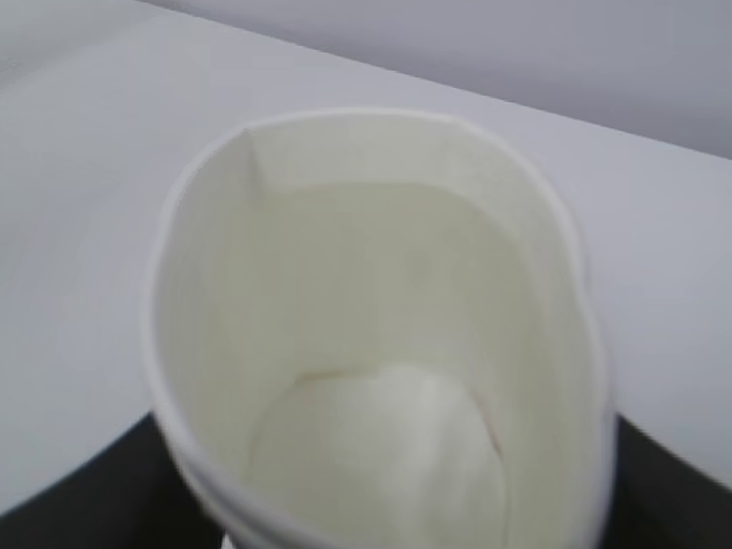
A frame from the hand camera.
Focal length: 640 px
<question>Tell me the distance from the viewpoint to point x=508, y=106. Reply in plain English.</question>
<answer>The scene depth at point x=508, y=106 is 28.4 centimeters.</answer>
<question>Tell me the distance from the viewpoint to point x=723, y=308. Reply in plain English.</question>
<answer>The scene depth at point x=723, y=308 is 19.3 centimeters.</answer>
<question>Tell me the distance from the viewpoint to point x=427, y=465. Reply in plain English.</question>
<answer>The scene depth at point x=427, y=465 is 15.9 centimeters.</answer>
